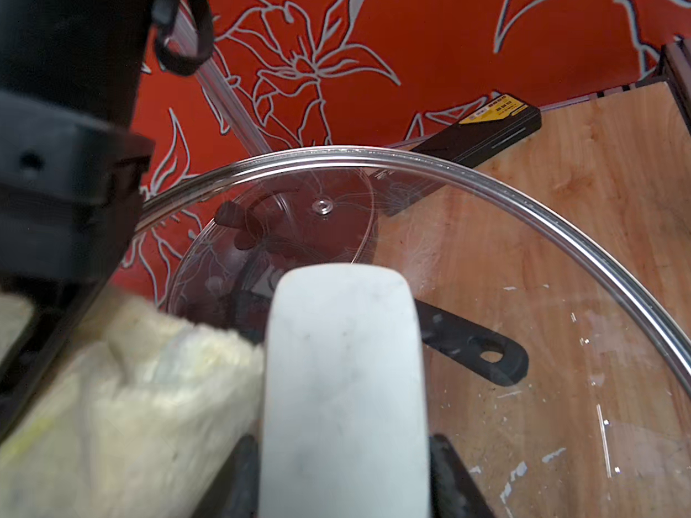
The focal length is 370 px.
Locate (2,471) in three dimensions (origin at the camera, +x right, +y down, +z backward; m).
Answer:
(-0.084, 0.049, -0.092)

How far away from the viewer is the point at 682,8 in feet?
1.538

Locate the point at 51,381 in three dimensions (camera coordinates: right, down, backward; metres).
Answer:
(-0.072, 0.028, -0.091)

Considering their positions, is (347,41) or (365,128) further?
(365,128)

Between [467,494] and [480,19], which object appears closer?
[467,494]

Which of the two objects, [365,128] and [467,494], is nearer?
[467,494]

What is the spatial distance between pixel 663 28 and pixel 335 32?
0.472 meters

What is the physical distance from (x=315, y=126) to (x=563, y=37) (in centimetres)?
45.9

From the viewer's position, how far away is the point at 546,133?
501 millimetres

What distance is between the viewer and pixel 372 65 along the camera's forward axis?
2.126 feet

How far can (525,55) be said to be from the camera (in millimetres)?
567

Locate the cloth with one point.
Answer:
[128, 429]

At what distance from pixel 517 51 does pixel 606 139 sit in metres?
0.209

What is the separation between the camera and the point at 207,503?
3.02 inches

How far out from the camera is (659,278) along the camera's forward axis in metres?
0.327

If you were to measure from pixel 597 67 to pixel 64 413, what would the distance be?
710mm

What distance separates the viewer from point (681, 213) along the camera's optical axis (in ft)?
1.158

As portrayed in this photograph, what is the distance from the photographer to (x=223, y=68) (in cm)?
74.2
